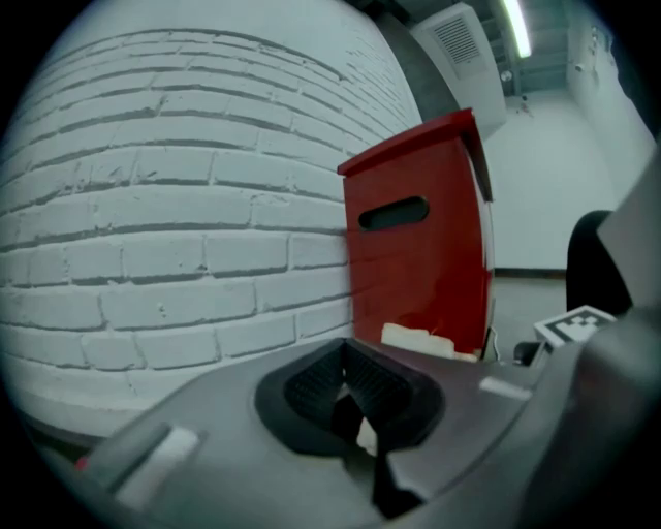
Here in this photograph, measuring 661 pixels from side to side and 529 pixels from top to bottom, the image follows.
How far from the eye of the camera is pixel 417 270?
187 mm

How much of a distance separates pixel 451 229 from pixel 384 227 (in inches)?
3.51

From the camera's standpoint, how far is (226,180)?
0.610 feet

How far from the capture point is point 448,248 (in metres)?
0.16

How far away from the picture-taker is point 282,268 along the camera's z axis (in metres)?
0.24

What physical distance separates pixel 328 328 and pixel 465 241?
272mm

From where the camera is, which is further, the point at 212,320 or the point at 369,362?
the point at 212,320

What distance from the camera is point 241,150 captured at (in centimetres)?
19.1

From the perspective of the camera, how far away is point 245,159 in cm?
19.7

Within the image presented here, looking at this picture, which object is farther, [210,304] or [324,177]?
[324,177]

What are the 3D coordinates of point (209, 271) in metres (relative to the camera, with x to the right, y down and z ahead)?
(-0.175, 0.010, 0.181)

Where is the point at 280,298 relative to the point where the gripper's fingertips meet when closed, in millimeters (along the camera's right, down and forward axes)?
(-99, 3, 135)

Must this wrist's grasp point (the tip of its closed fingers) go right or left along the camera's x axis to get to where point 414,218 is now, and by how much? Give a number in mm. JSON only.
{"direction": "right", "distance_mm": 92}

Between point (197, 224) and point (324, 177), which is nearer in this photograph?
point (197, 224)

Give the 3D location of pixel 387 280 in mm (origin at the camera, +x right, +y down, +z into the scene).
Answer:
(76, 24, 221)

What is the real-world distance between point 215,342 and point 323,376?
204 millimetres

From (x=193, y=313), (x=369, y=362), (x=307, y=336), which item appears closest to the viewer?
(x=369, y=362)

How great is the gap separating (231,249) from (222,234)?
0.085 ft

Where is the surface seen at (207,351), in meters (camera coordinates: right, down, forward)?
(-0.190, 0.130, 0.174)

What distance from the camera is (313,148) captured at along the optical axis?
26.3 centimetres

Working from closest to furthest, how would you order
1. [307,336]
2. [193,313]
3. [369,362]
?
1. [369,362]
2. [193,313]
3. [307,336]

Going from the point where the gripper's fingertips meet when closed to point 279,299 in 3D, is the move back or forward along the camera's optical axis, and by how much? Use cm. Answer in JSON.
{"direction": "forward", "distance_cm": 13.4}

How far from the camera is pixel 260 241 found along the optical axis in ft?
0.73

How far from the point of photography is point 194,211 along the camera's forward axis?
0.17 metres

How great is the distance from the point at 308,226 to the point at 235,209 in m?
0.12

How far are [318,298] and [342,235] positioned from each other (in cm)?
13.4

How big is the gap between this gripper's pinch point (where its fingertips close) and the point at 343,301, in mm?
214
